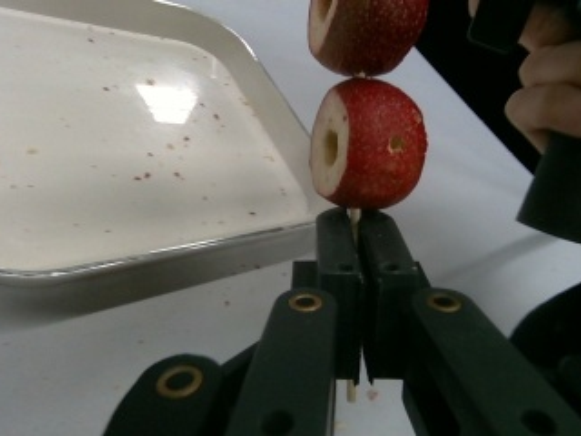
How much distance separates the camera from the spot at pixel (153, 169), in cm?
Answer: The depth is 15.9cm.
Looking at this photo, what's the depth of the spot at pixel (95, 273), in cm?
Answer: About 10.9cm.
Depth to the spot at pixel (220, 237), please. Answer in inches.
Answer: That's 6.1in.
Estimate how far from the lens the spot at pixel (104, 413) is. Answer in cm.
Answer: Its depth is about 10.4cm.
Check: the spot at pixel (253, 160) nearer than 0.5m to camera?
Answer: yes
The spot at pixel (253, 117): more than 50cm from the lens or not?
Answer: no
